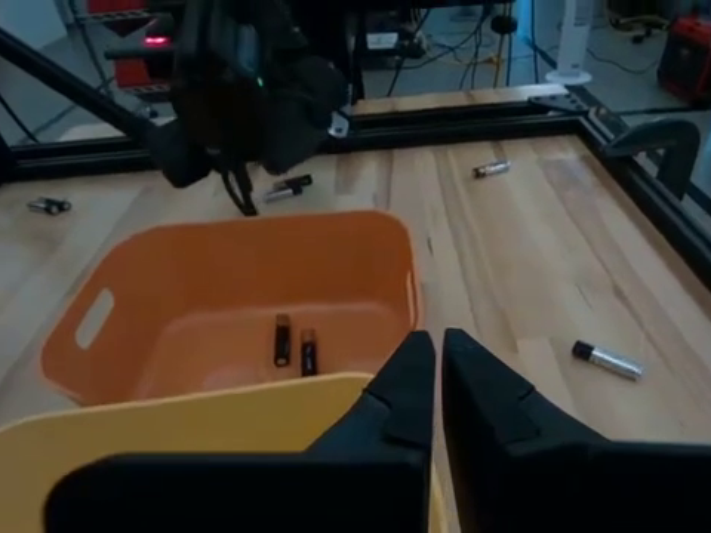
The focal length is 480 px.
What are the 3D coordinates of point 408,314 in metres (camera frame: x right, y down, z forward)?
(0.037, 0.034, 0.338)

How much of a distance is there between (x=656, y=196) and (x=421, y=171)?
235 mm

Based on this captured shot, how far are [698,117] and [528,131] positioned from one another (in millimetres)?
2559

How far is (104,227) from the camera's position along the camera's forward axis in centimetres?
51.4

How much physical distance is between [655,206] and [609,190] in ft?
0.188

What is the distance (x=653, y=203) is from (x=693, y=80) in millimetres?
2761

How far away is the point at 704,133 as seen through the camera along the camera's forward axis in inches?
91.53

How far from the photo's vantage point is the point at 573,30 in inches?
110.23

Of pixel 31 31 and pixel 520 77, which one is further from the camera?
pixel 31 31

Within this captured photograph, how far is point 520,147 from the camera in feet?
1.838

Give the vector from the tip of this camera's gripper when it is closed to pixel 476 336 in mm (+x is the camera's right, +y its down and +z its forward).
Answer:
(70, 31, 230)

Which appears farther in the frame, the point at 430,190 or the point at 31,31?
the point at 31,31

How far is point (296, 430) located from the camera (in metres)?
0.231

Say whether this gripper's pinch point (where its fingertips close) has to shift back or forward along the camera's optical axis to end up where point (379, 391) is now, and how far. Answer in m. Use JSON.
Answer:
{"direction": "back", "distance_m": 0.033}

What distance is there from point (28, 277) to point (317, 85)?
31.8 cm

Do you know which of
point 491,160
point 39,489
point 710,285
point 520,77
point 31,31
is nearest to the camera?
point 39,489

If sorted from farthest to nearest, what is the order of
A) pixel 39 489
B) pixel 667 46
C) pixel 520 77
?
pixel 520 77
pixel 667 46
pixel 39 489

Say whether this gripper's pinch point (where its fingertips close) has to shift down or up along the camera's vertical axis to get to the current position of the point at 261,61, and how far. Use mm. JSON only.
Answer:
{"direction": "up", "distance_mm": 157}

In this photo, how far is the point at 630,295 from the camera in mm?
353

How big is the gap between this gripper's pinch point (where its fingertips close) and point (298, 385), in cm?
12.6

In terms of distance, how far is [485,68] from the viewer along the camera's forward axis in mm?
3005

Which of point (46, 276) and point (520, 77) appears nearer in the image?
point (46, 276)

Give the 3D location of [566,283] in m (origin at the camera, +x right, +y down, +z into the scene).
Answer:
(0.166, 0.013, 0.371)

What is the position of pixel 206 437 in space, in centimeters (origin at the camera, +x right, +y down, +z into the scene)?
(-7.0, 8.1, 23.1)

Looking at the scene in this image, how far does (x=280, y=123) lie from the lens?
35.4 centimetres

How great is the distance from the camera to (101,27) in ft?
8.310

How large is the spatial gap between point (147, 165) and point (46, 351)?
39.6cm
